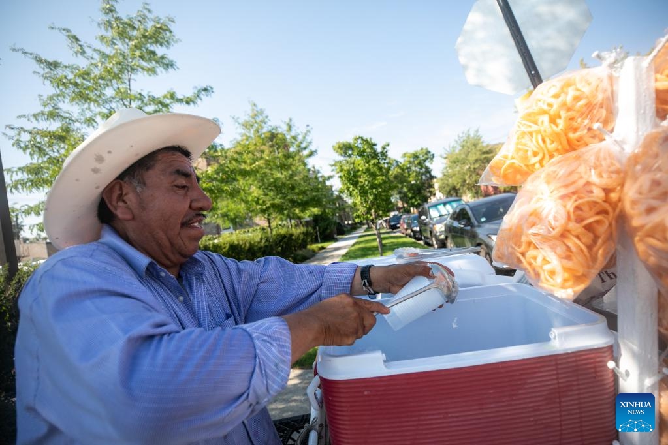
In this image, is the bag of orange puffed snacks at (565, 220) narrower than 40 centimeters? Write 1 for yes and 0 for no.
1

